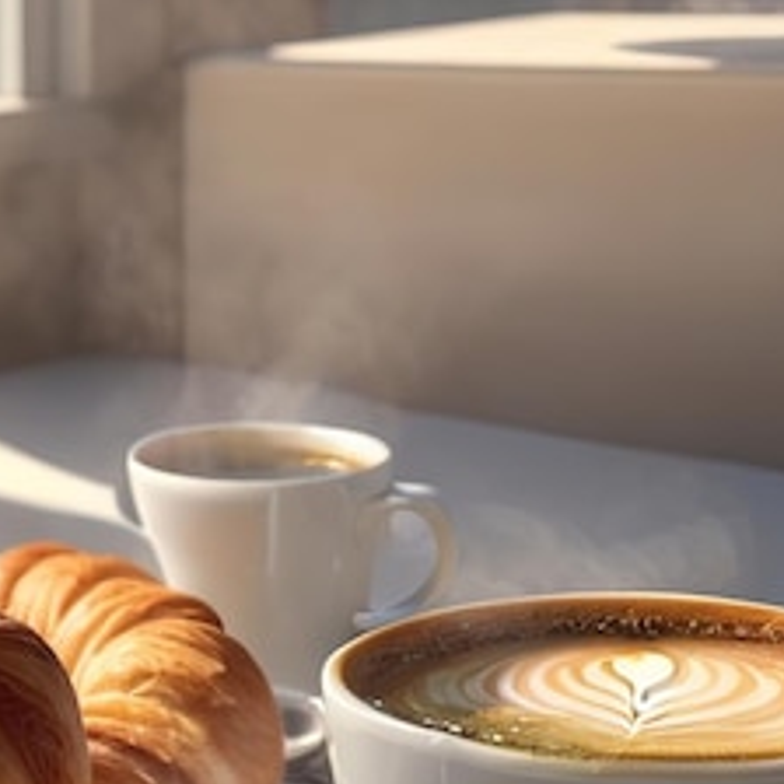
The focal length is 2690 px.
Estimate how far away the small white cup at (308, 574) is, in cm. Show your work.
Endpoints: (182, 426), (387, 622)
Real size ≈ 9.4 cm
Apparent size = √((387 - 182)² + (622 - 426)²) = 284 px
Distance = focal length · real size / apparent size = 2690 · 9.4 / 284 = 89.0 cm
